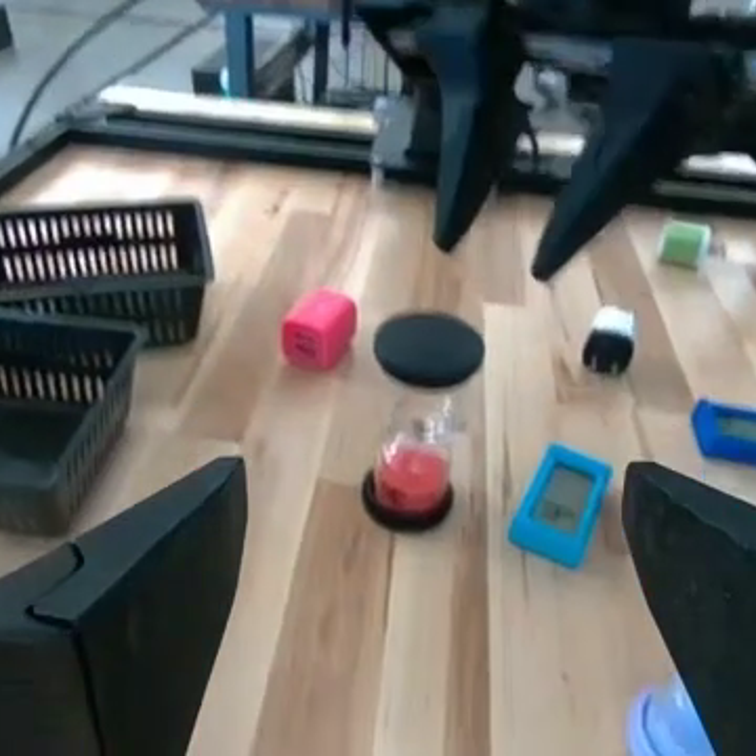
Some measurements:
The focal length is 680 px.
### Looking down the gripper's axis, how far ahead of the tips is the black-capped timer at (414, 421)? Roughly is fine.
About 0.18 metres.

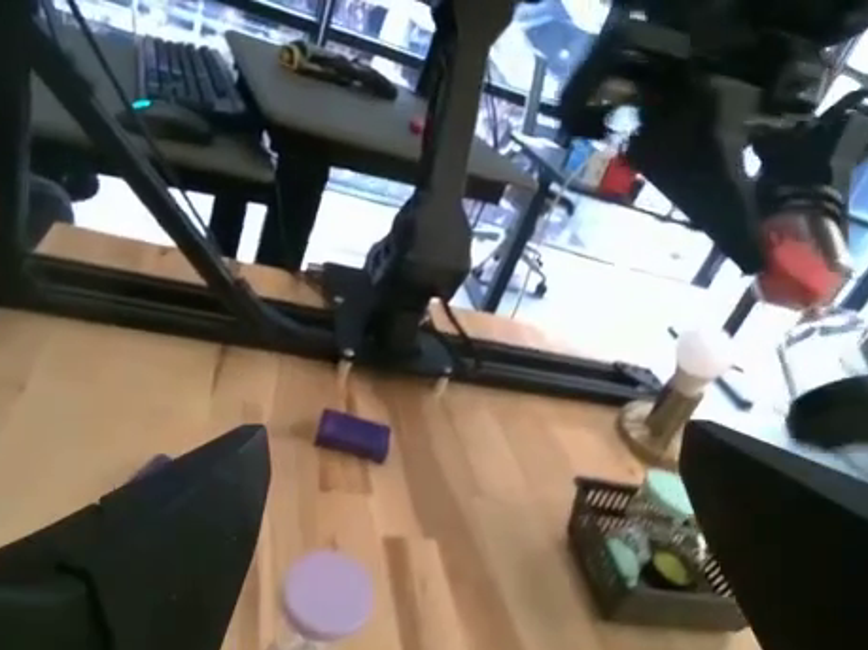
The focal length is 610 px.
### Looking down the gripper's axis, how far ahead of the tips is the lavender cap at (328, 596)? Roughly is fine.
About 0.13 metres.

